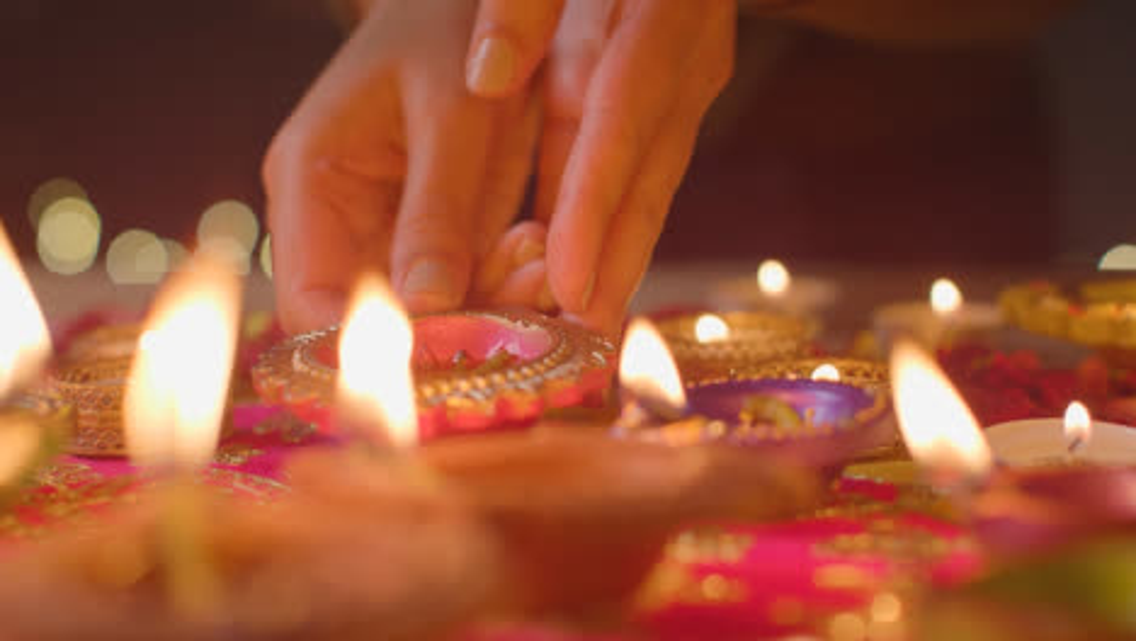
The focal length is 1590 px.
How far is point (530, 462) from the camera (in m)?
0.276
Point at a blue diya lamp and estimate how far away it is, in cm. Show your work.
Pixel: (777, 411)
Edge pixels: (622, 416), (889, 409)
Span in the image = √((889 - 622)² + (416 - 409)²) = 267 px
Actual span ≈ 5.5 cm
Depth = focal length · actual span / span in the image = 1590 · 5.5 / 267 = 32.8 cm
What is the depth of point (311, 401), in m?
0.349
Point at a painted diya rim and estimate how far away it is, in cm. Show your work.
Pixel: (450, 387)
Edge pixels: (253, 377), (612, 362)
Span in the image = √((612 - 253)² + (377 - 362)²) = 359 px
Actual span ≈ 8.1 cm
Depth = focal length · actual span / span in the image = 1590 · 8.1 / 359 = 35.9 cm
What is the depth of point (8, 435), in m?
0.318
